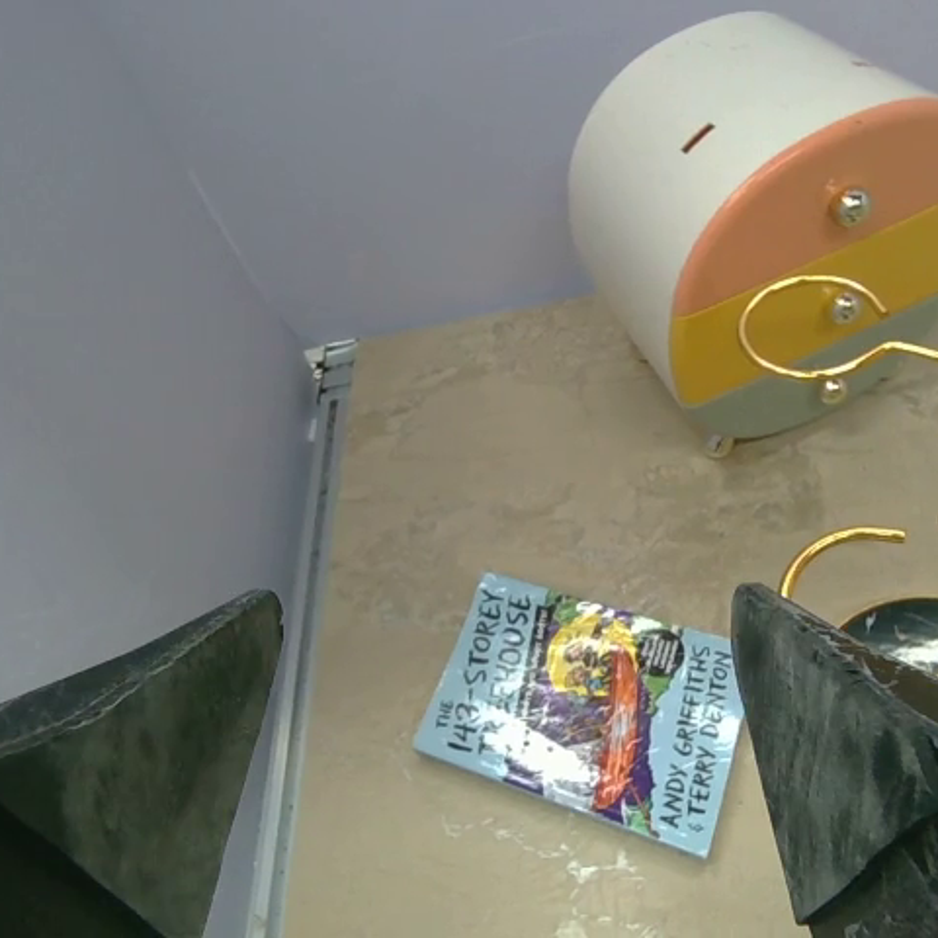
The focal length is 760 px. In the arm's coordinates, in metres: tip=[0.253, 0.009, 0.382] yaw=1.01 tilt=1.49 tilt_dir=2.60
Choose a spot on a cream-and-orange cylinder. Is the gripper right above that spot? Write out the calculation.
Cream-and-orange cylinder: pixel (720, 151)
Going straight down, the gripper lands at: (657, 902)
Offset right in the picture ≈ 0.088 m
Offset up in the picture ≈ 0.337 m
Picture right, in the arm's axes = (cos(yaw), sin(yaw)) = (cos(1.01), sin(1.01)) = (0.532, 0.847)
Picture up, in the arm's axes = (-sin(yaw), cos(yaw)) = (-0.847, 0.532)
Move = offset right × picture right + offset up × picture up = 0.088 × (0.532, 0.847) + 0.337 × (-0.847, 0.532) = (-0.239, 0.254) m
Target = tip + move = (0.253, 0.009) + (-0.239, 0.254) = (0.014, 0.263) m
Distance to move = √((-0.239)² + 0.254²) = 0.349 m
Lined up (within 0.02 m)? 0.349 ≥ 0.02, so no
